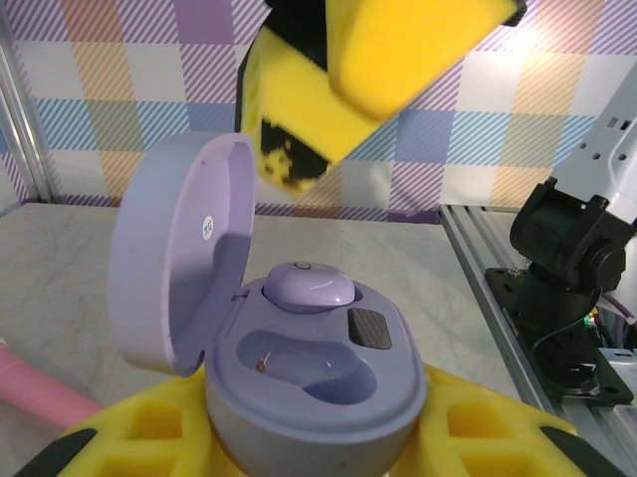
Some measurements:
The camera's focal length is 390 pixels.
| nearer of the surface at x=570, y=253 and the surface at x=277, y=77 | the surface at x=277, y=77 |
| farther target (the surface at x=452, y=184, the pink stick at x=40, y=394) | the surface at x=452, y=184 |
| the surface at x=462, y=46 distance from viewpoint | 0.079 meters |
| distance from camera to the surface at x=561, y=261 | 0.334 meters |
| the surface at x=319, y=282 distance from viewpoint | 0.086 meters |
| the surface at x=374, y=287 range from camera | 0.478 meters |
